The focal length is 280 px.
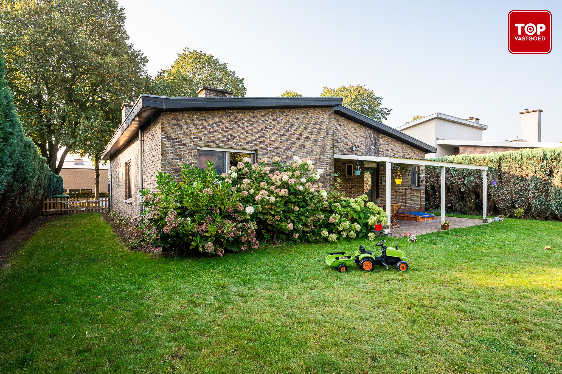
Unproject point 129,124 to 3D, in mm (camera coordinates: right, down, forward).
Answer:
(-4040, -1670, 7555)

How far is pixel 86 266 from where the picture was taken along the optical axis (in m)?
5.12

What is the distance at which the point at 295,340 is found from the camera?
8.68 ft

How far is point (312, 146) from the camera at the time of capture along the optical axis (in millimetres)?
8672

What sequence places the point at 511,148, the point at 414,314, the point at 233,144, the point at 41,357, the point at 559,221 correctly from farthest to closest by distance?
1. the point at 511,148
2. the point at 559,221
3. the point at 233,144
4. the point at 414,314
5. the point at 41,357

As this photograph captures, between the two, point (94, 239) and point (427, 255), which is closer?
point (427, 255)

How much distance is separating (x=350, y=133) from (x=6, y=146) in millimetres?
9355

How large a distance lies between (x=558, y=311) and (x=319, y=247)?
158 inches

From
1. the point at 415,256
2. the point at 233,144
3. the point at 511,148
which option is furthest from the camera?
the point at 511,148

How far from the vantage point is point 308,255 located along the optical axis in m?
5.91

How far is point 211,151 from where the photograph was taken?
23.2 ft

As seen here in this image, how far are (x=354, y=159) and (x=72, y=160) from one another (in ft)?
137

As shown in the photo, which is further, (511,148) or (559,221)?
(511,148)

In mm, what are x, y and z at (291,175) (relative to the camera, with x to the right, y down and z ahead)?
(276, -286, 7203)

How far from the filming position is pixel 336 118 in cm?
1012

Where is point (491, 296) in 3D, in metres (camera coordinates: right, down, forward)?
(2.76, 1.43, 3.71)

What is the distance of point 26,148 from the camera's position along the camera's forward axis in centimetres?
734

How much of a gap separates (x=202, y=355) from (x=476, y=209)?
1542cm

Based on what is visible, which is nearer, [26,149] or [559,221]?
[26,149]

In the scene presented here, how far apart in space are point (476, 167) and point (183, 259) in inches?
422

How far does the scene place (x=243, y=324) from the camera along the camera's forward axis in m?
2.97

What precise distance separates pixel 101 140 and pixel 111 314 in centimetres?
1881

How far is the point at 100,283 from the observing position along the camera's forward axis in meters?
4.22
